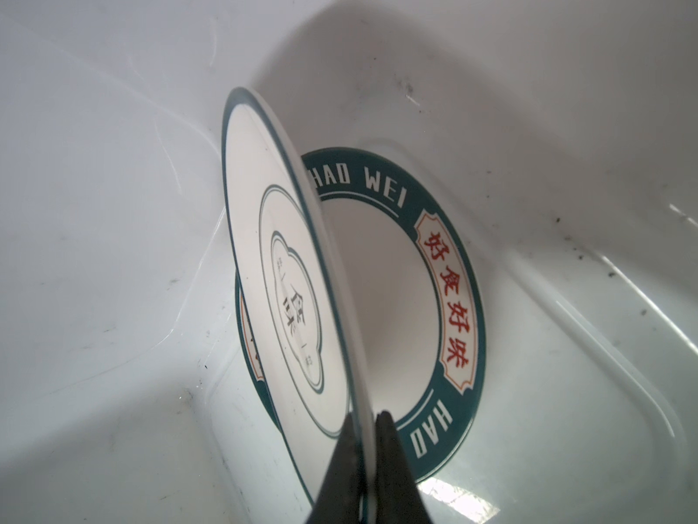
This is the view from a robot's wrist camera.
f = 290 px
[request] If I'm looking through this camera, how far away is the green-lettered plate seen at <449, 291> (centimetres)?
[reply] 12.3 cm
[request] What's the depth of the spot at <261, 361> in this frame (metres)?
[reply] 0.207 m
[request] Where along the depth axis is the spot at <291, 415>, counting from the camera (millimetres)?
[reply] 187 mm
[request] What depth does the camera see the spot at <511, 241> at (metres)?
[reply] 0.122 m
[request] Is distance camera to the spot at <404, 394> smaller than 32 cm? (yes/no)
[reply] Yes
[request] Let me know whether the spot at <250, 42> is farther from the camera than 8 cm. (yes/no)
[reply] Yes
